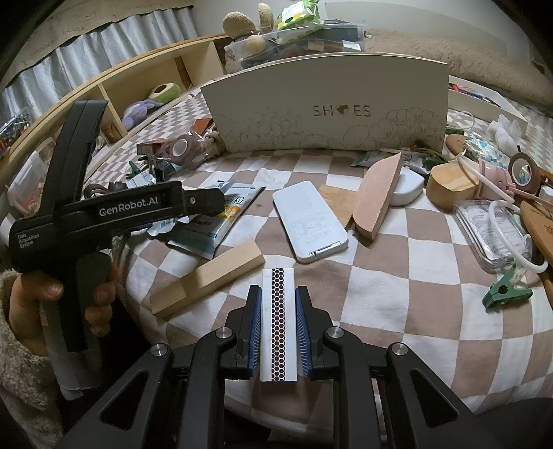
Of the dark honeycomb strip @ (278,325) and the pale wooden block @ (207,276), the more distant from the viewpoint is the pale wooden block.
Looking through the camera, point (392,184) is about 15 cm away.
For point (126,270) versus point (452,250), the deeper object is point (126,270).
